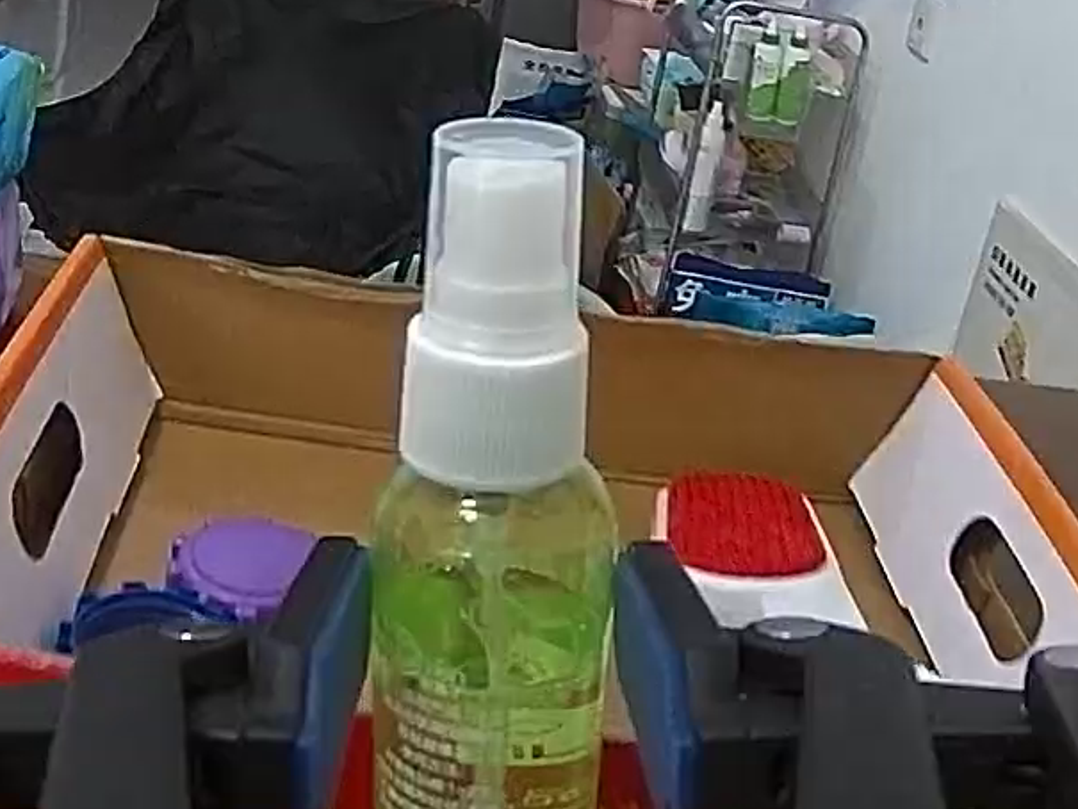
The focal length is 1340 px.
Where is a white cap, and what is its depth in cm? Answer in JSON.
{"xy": [499, 328], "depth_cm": 14.4}
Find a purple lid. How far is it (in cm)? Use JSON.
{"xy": [241, 562], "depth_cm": 38.7}
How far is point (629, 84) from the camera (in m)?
2.590
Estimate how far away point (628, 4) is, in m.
2.600
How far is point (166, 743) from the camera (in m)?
0.083
